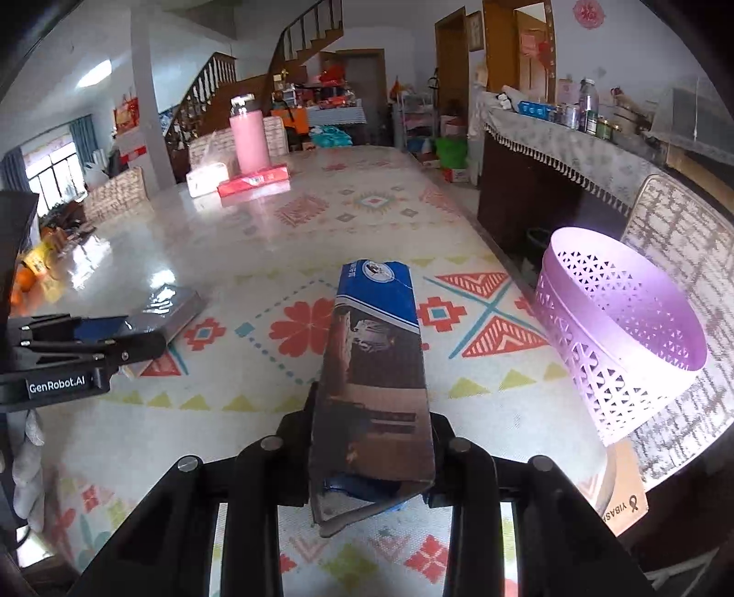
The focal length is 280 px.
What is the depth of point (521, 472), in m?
0.066
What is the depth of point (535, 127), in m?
0.841
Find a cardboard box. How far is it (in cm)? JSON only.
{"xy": [373, 440], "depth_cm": 7.0}
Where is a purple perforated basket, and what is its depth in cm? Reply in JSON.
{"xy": [602, 312], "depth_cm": 13.5}
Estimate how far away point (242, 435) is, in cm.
12.9
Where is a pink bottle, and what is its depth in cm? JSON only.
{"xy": [248, 131], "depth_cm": 43.8}
